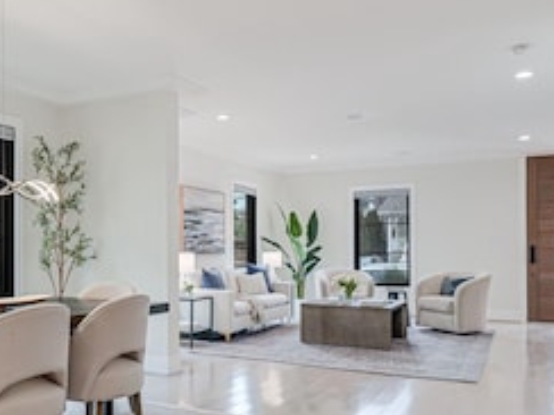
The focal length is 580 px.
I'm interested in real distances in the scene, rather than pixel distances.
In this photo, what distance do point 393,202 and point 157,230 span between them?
237 inches

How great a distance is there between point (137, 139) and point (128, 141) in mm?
104

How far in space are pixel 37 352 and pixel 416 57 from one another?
146 inches

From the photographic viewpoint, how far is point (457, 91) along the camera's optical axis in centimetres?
593

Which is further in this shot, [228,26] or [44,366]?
[228,26]

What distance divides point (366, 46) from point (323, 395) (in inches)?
101

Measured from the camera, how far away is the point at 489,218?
376 inches

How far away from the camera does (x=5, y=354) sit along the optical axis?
6.71 feet

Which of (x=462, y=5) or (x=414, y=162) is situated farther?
(x=414, y=162)

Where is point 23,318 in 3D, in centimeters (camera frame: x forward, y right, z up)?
(210, -101, -44)

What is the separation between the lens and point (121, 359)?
2.84 metres

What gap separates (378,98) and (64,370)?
14.5 ft

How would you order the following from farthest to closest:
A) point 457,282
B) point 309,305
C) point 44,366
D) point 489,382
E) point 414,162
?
point 414,162 > point 457,282 > point 309,305 > point 489,382 > point 44,366

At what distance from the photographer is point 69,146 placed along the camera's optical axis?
5.24 meters

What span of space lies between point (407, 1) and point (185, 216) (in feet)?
15.7

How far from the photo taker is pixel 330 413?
3.89 metres

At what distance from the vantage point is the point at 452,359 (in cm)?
603

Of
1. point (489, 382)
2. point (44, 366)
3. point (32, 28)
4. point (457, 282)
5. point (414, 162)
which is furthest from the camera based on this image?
point (414, 162)

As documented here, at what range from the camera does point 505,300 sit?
9387 millimetres

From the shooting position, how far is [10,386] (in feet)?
7.02

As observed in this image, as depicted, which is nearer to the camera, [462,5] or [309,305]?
[462,5]

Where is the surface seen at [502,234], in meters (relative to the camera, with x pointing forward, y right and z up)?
(9.49, 3.21, -0.46)

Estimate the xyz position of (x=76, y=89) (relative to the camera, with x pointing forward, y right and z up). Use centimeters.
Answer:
(513, -188, 108)
